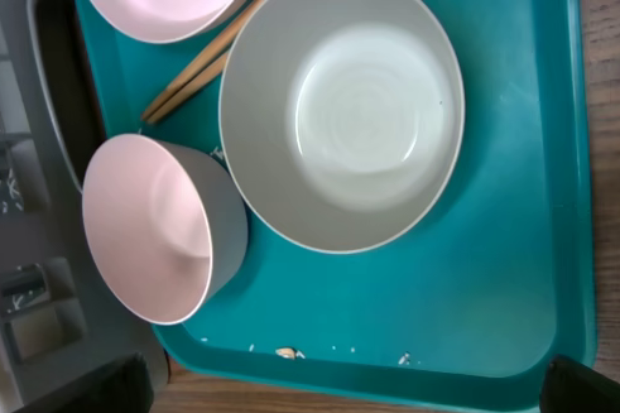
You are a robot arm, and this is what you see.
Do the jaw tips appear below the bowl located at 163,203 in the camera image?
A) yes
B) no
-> A
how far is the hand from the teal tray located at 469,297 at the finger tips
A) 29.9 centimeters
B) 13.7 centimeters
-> B
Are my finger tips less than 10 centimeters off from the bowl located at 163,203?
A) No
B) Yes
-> A
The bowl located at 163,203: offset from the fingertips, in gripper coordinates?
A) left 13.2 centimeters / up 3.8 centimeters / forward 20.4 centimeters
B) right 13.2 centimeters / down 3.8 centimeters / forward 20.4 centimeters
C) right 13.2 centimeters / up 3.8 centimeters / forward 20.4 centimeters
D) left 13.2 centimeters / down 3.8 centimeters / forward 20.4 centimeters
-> D
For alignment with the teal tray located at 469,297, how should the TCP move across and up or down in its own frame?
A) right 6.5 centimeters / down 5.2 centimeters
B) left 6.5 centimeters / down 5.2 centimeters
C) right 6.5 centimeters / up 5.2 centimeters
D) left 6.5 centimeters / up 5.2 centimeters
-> A
